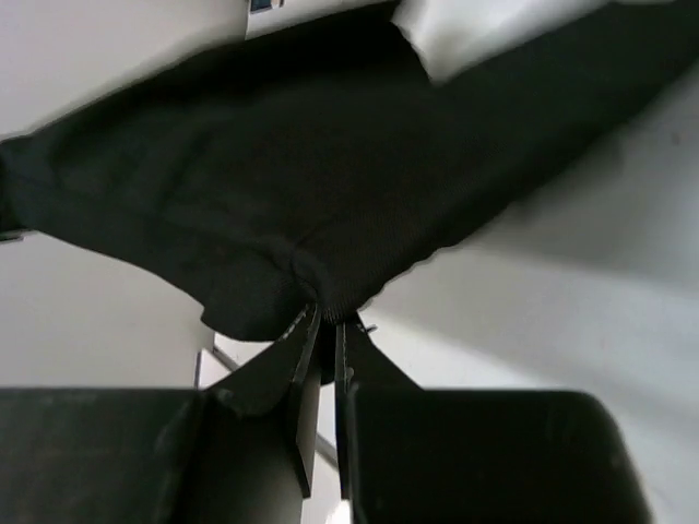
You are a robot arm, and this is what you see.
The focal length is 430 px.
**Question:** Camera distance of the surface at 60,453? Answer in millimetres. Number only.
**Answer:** 31

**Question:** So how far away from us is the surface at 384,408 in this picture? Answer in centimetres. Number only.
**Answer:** 3.3

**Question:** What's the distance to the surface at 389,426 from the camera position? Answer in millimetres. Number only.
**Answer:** 32

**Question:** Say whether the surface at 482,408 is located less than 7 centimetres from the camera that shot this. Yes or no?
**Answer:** Yes.

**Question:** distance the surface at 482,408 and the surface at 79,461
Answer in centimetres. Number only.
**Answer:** 3.0

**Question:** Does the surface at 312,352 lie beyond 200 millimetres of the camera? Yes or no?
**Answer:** No.

